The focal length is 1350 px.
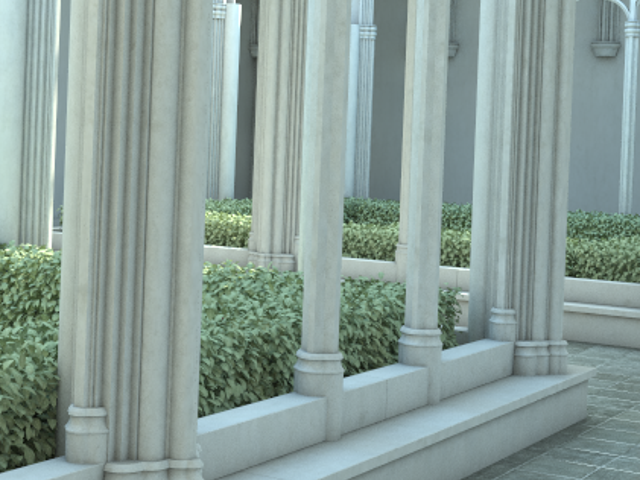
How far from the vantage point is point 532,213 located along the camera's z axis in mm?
9434

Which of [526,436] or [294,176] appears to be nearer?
[526,436]

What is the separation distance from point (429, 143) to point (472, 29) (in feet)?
67.2

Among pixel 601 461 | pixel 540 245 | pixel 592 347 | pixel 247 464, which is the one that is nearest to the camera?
pixel 247 464

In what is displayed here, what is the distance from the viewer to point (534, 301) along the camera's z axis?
9.47 meters

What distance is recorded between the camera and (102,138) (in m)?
5.27

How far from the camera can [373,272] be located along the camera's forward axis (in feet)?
50.0

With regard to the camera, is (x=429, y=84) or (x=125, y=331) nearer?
(x=125, y=331)

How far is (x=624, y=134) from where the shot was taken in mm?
22492

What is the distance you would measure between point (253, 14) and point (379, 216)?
8562mm

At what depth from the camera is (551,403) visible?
9.21 metres

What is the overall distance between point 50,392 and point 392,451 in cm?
199

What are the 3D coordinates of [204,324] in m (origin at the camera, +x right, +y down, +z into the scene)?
(-0.60, 0.44, 7.02)

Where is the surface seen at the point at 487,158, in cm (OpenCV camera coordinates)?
(117, -58, 960)

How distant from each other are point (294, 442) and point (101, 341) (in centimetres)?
168

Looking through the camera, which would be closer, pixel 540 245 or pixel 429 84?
pixel 429 84

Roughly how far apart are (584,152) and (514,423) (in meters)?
19.1

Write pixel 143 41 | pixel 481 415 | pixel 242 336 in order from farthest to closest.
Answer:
pixel 481 415, pixel 242 336, pixel 143 41

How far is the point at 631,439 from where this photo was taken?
9.25 metres

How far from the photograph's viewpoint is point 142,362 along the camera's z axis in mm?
5404

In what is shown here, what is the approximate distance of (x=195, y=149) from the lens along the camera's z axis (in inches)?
212

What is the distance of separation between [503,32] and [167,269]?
4645mm

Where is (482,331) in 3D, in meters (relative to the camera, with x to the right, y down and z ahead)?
(1.13, 0.64, 9.68)
